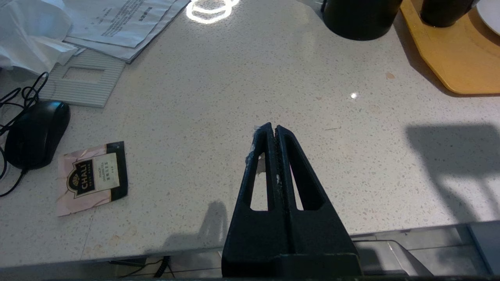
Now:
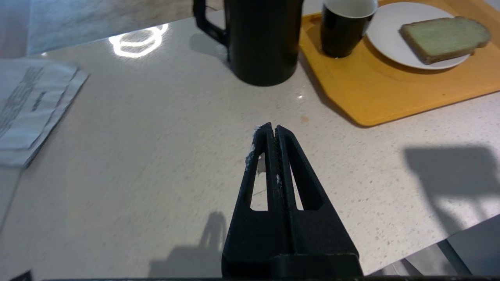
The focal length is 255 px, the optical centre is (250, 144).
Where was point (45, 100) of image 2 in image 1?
[151, 14]
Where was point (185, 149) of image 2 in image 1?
[268, 77]
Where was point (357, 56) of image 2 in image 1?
[459, 29]
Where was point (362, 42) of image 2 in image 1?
[467, 15]
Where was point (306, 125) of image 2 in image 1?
[391, 82]
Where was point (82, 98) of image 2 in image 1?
[181, 19]
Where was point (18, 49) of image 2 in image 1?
out of view
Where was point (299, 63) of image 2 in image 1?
[393, 26]
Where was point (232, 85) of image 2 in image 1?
[321, 33]
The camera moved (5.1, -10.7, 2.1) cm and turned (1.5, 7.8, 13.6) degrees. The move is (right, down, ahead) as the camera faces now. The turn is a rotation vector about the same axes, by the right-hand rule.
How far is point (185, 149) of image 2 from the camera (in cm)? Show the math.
Same point in image 1: (268, 77)
Lens distortion: small
Without the rotation = (268, 77) rotated by (-1.5, -7.8, -13.6) degrees = (218, 86)
Parallax in y = 86 - 149 = -63 px
Pixels from centre = 86 - 144 = -58 px
Depth = (focal length * move down - pixels from centre * move ahead) / parallax = (255 * (-10.7) - (-58) * 2.1) / (-63) = (-2728.5 - (-121.8)) / (-63) = -2606.7 / (-63) = 41.4 cm
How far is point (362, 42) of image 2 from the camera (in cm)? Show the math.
Same point in image 1: (467, 15)
Lens distortion: small
Without the rotation = (467, 15) rotated by (-1.5, -7.8, -13.6) degrees = (380, -4)
Parallax in y = -4 - 42 = -46 px
Pixels from centre = -4 - 144 = -148 px
Depth = (focal length * move down - pixels from centre * move ahead) / parallax = (255 * (-10.7) - (-148) * 2.1) / (-46) = (-2728.5 - (-310.8)) / (-46) = -2417.7 / (-46) = 52.6 cm
